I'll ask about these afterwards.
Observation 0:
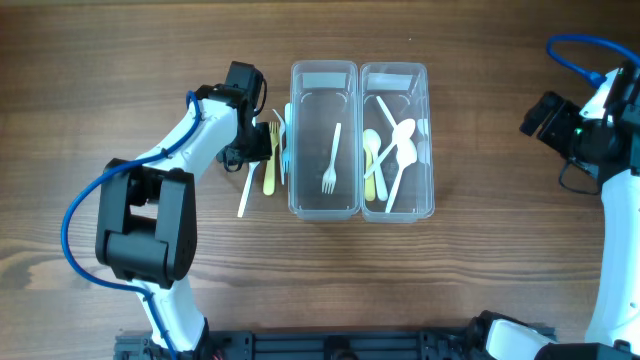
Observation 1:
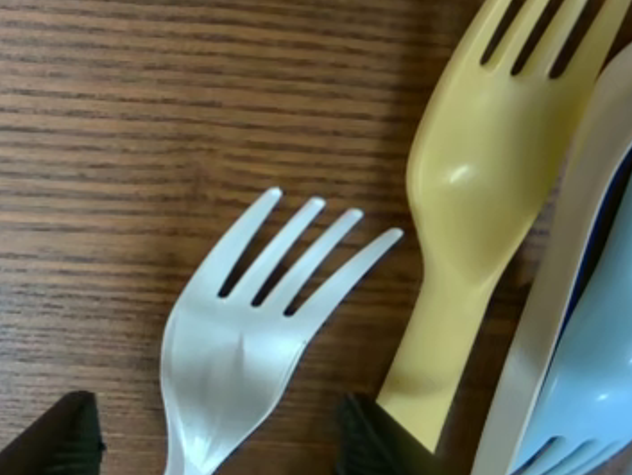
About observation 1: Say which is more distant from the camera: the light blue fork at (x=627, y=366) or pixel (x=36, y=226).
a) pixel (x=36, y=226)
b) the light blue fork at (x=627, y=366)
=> b
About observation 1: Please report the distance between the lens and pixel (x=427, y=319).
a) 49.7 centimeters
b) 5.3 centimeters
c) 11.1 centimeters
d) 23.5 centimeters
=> c
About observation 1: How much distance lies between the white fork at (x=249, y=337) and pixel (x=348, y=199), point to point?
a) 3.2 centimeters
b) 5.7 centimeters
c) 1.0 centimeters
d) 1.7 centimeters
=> a
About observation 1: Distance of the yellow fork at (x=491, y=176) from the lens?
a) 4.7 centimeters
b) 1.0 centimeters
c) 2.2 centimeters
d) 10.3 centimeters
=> d
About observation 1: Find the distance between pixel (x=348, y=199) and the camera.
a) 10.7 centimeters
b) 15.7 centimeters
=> a
